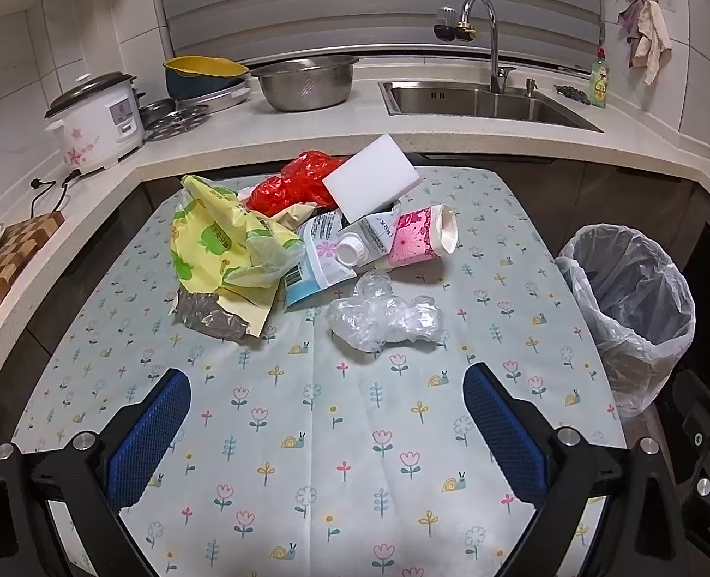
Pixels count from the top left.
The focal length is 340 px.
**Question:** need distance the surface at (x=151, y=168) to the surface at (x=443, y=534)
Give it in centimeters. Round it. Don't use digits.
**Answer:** Seventy-eight centimetres.

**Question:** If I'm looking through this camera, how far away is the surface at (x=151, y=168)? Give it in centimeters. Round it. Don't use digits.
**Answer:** Fifty-nine centimetres.

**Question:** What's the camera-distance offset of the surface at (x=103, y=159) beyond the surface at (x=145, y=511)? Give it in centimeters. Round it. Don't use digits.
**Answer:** Thirty-nine centimetres.

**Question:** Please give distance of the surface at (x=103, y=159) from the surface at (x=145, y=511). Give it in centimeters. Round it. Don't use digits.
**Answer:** Seventy-six centimetres.

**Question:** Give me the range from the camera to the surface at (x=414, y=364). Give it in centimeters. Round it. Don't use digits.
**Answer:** Thirty centimetres.

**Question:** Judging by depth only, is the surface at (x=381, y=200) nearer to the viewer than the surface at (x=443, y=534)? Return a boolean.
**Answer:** False

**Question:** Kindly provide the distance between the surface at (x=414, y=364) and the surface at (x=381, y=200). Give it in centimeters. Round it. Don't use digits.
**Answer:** Eighteen centimetres.

